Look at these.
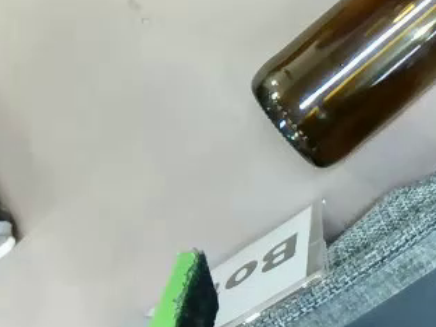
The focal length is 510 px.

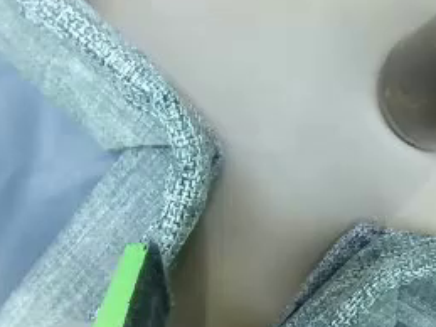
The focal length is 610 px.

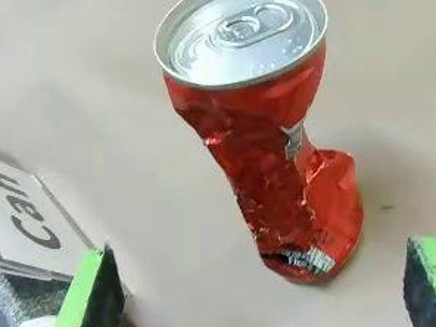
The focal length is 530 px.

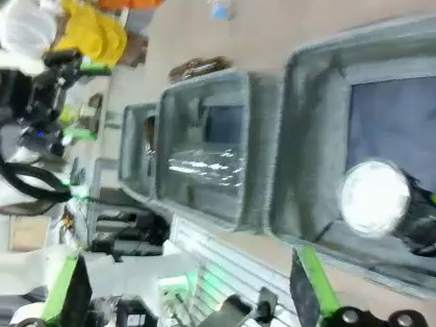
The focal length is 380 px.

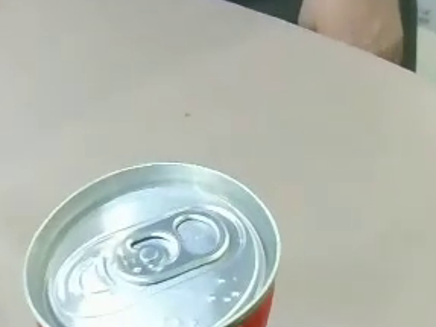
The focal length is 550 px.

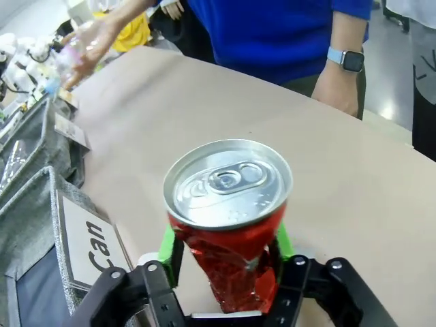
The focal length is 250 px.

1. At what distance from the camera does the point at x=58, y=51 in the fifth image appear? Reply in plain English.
From where the picture was taken, the point at x=58, y=51 in the fifth image is about 40.4 centimetres away.
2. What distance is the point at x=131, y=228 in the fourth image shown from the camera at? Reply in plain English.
Looking through the camera, the point at x=131, y=228 in the fourth image shown is about 248.2 centimetres away.
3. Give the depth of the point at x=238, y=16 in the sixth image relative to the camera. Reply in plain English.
The point at x=238, y=16 in the sixth image sits 37.3 centimetres from the camera.
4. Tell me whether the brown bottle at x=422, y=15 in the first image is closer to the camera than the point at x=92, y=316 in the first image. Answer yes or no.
yes
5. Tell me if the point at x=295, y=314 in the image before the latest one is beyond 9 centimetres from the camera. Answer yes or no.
yes
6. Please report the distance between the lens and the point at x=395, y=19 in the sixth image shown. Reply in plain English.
The point at x=395, y=19 in the sixth image shown has a depth from the camera of 221.3 centimetres.
